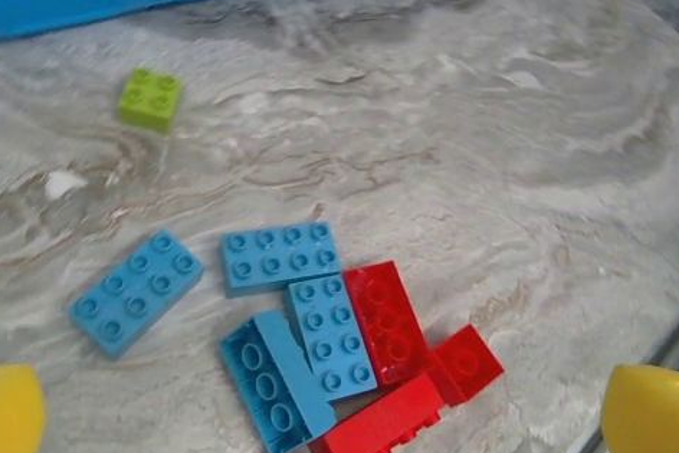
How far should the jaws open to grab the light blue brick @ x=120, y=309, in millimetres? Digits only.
33
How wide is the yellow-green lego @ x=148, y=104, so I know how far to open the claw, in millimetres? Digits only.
32
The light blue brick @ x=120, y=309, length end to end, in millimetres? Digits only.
63
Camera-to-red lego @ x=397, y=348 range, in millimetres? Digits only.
303
